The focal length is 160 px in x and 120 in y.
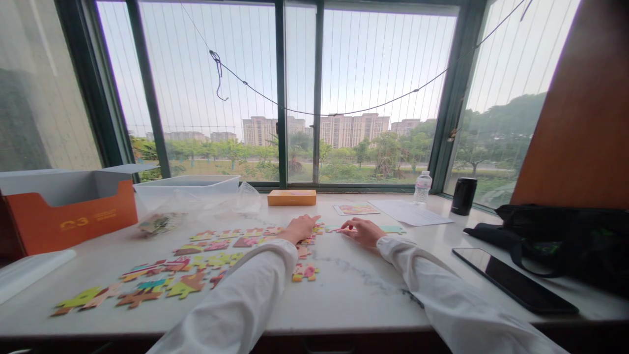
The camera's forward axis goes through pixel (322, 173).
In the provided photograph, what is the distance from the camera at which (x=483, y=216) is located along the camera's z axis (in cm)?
76.7

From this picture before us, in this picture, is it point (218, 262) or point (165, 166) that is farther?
point (165, 166)

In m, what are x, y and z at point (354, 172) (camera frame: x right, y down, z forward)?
(1.121, -0.057, 5.439)

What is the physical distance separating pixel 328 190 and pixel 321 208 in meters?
0.28

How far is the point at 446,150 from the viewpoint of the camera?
0.95 m

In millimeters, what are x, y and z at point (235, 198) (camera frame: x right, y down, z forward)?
(-371, 139, 661)

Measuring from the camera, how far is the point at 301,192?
80.2 centimetres

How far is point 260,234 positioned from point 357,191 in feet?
2.19

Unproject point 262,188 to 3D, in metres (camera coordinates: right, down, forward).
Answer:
(-0.358, 0.112, 0.928)

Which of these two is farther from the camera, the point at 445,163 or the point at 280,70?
the point at 445,163

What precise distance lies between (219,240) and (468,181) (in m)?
0.95

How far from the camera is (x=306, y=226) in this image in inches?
17.68

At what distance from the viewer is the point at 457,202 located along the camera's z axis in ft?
2.24

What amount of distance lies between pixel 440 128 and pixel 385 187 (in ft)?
1.85

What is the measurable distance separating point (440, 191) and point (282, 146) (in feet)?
3.49

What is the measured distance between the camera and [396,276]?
0.33m

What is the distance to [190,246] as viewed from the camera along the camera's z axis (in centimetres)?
41.2

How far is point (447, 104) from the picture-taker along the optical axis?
35.24 inches

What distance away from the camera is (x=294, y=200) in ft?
2.37

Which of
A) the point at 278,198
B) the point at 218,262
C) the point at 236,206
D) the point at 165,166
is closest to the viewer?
the point at 218,262

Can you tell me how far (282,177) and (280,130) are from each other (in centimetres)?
34.8

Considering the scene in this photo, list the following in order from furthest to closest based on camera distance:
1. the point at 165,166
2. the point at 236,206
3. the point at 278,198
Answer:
the point at 165,166 → the point at 278,198 → the point at 236,206
